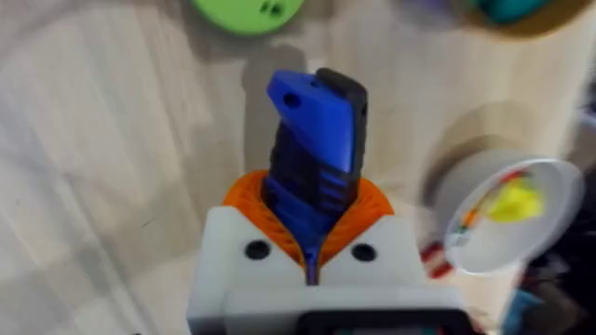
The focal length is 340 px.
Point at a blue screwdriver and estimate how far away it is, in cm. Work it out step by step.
Location: (315, 140)
Edges: (269, 174), (359, 178)
Size in pixels = sqrt((359 - 269)**2 + (178 - 174)**2) = 90 px
Actual size ~ 4.5 cm
Depth = focal length * actual size / size in pixels = 340 * 4.5 / 90 = 17.0 cm
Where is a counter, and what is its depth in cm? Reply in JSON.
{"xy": [93, 140], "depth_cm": 26.9}
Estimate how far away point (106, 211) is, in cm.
30.1
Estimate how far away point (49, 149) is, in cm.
26.3
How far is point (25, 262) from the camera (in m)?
0.305
